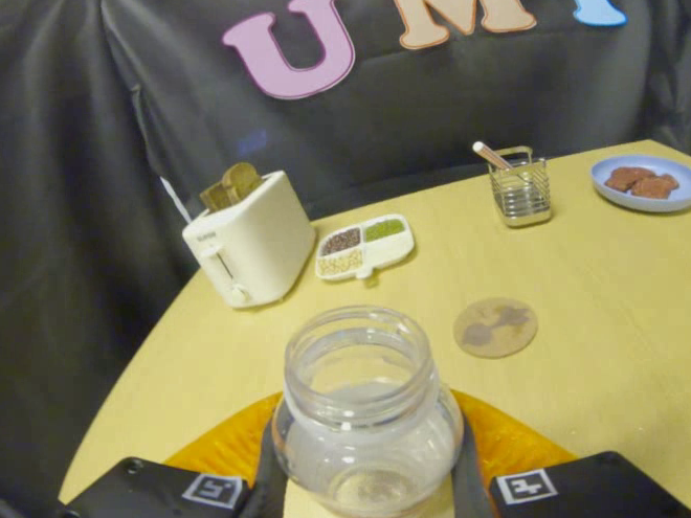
I'd like the distance from the camera to the spot at pixel (133, 106). I need it in inches. No need to be exact. Answer: 27 in
What's the depth to the spot at pixel (277, 177)? I need it in inches. No need to be exact. Answer: 21 in
How far away does the spot at pixel (119, 157) sit from the point where this was shot? I need it in inches. No need to be exact. Answer: 27 in
How far is the spot at pixel (659, 259) from me, looking through this camera? I need it in inches. No need to be exact. Answer: 12 in
Estimate the distance from the camera to the spot at pixel (478, 44). I need it in inches. No need to be exact. Answer: 22 in
Please report the distance between the lens and the spot at pixel (622, 169). I need it in inches. No need to be exact. Answer: 18 in
